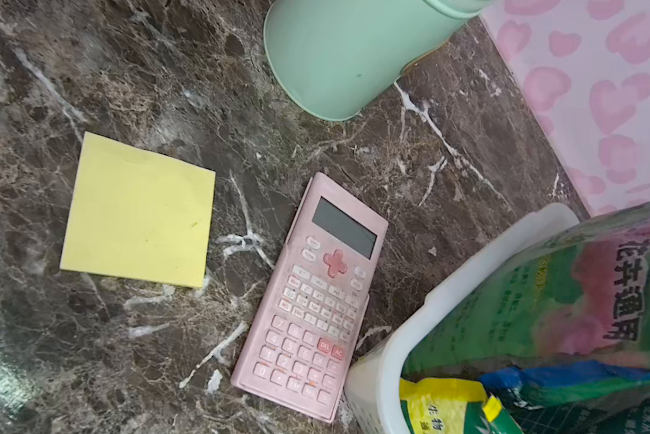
Along the image's vertical axis, the glossy green fertilizer bag seen at (637, 297) is displaced from the white basket seen at (381, 406) in this direction: up.
the way the yellow sticky note has to move sideways to be horizontally centred in the shot: right.
Which way the white basket seen at (381, 406) moves to reach the glossy green fertilizer bag seen at (637, 297), left or right in the image: right.
Sliding the pink calculator over to the yellow sticky note would move it in the image in this vertical direction: up.
For the yellow sticky note to get to the pink calculator, it must be dragged across the image to the right.
